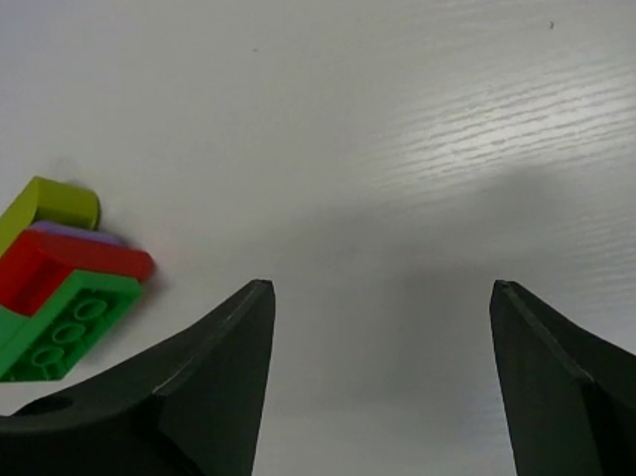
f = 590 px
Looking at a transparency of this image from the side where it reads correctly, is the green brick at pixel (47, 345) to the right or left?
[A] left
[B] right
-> [A] left
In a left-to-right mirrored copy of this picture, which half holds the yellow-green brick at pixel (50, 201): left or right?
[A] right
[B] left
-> [A] right
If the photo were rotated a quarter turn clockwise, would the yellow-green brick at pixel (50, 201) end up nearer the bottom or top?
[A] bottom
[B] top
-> [B] top
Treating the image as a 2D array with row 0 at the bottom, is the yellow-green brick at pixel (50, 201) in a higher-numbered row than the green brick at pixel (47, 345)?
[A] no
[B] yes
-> [B] yes
